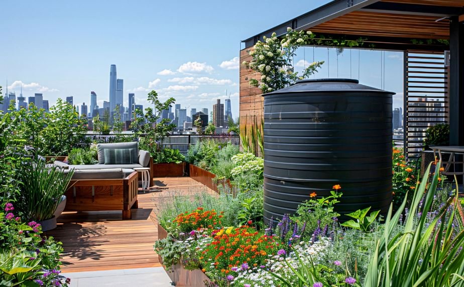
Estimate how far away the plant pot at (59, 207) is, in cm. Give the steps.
Endpoints: (66, 196), (55, 217)
Real span ≈ 31.5 cm
Span in the image = √((66 − 55)² + (217 − 196)²) = 24 px
Focal length ≈ 440 px
Depth = focal length × real span / span in the image = 440 × 31.5 / 24 = 577.5 cm
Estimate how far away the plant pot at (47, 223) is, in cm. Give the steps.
Endpoints: (40, 224), (56, 217)
Real span ≈ 22.7 cm
Span in the image = √((56 − 40)² + (224 − 217)²) = 17 px
Depth = focal length × real span / span in the image = 440 × 22.7 / 17 = 587.5 cm
